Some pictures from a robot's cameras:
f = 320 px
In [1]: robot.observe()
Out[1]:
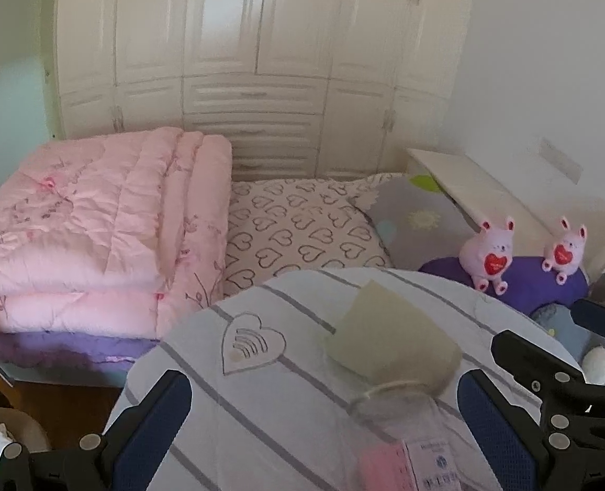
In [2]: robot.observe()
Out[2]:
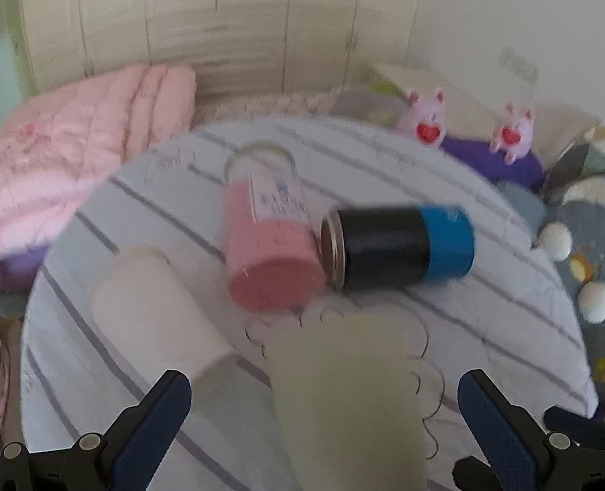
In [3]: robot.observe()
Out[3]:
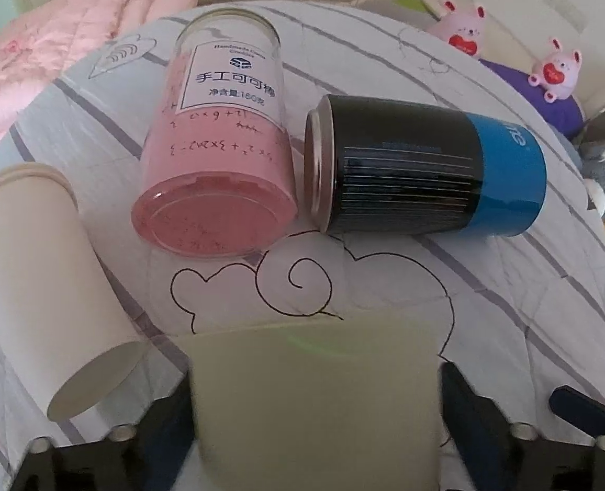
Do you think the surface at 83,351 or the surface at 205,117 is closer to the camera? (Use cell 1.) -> the surface at 83,351
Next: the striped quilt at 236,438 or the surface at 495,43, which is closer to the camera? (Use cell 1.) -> the striped quilt at 236,438
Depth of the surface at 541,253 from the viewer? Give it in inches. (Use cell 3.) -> 7 inches
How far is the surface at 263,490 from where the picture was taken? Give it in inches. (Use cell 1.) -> 7 inches
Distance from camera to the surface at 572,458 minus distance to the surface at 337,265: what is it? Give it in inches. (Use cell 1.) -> -39 inches
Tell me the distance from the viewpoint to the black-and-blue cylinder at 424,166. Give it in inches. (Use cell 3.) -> 5 inches
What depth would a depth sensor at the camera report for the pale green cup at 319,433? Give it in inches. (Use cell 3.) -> 3 inches
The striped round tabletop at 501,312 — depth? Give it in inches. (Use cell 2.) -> 9 inches
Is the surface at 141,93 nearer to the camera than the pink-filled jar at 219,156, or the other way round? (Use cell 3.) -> the pink-filled jar at 219,156
